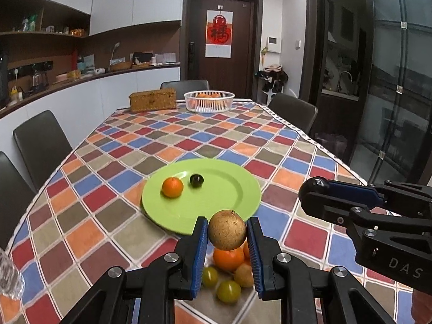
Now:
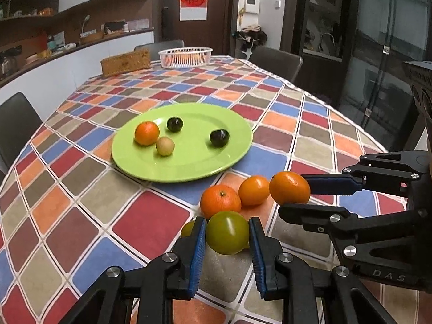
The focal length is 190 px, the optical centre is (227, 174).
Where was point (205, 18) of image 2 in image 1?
[229, 55]
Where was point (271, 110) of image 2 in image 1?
[282, 167]
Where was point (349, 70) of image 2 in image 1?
[365, 110]
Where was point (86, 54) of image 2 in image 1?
[114, 81]
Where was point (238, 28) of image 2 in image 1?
[261, 68]
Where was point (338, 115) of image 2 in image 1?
[345, 168]
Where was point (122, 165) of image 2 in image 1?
[150, 212]
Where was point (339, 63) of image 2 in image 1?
[356, 102]
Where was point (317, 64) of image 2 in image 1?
[335, 104]
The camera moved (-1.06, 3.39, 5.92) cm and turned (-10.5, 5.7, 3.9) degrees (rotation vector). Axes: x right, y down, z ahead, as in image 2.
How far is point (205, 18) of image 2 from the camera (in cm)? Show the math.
In image 1: (229, 55)
Lens distortion: too large to triangulate
Depth: about 174.9 cm
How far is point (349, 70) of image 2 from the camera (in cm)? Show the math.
In image 1: (365, 110)
Lens distortion: too large to triangulate
Depth: about 106.6 cm
